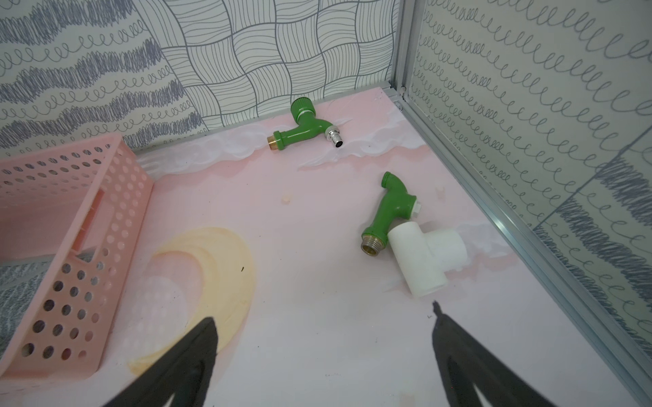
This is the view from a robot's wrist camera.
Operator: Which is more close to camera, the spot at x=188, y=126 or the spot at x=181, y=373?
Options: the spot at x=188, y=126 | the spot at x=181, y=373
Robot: the spot at x=181, y=373
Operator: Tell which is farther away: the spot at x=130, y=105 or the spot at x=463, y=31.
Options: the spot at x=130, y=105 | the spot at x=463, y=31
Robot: the spot at x=130, y=105
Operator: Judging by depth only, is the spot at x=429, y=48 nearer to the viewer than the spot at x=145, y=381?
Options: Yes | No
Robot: No
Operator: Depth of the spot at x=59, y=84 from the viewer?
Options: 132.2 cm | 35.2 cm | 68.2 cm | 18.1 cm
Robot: 35.2 cm
